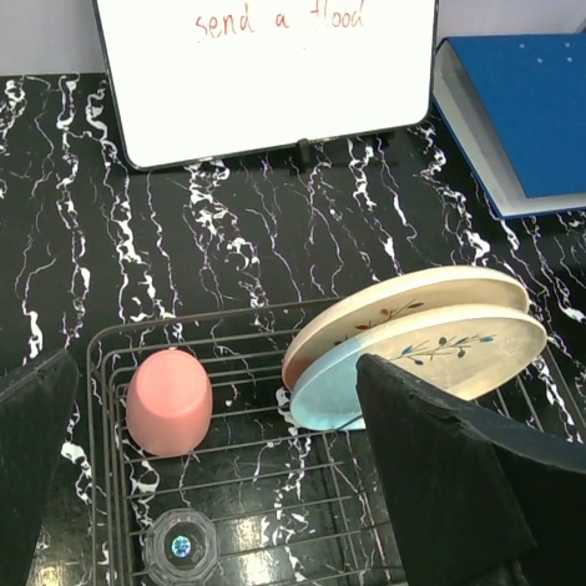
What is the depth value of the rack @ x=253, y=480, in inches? approx. 18.1 in
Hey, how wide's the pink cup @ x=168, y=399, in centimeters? approx. 6.6 cm
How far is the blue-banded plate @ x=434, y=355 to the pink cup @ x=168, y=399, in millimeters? approx. 206 mm
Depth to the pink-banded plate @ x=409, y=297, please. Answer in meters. approx. 0.349 m
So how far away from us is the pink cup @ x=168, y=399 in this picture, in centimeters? approx. 35.3 cm
